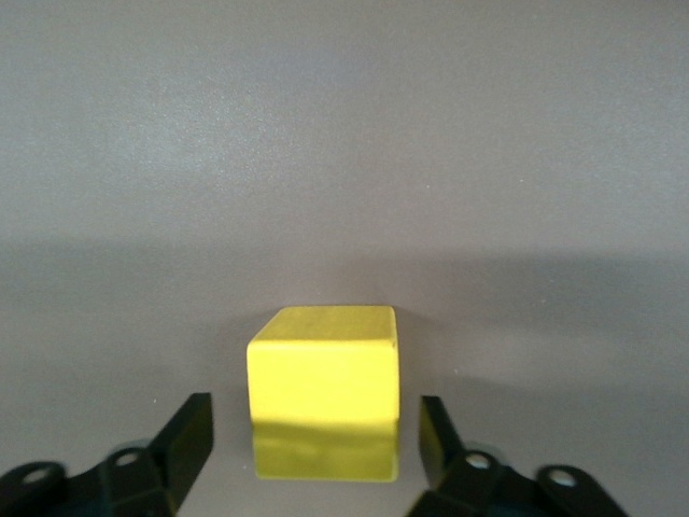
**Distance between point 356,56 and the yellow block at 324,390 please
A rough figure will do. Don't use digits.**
thirteen centimetres

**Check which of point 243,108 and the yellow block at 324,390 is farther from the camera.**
point 243,108

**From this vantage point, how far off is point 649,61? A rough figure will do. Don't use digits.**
sixteen centimetres

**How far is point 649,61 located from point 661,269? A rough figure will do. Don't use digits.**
eight centimetres

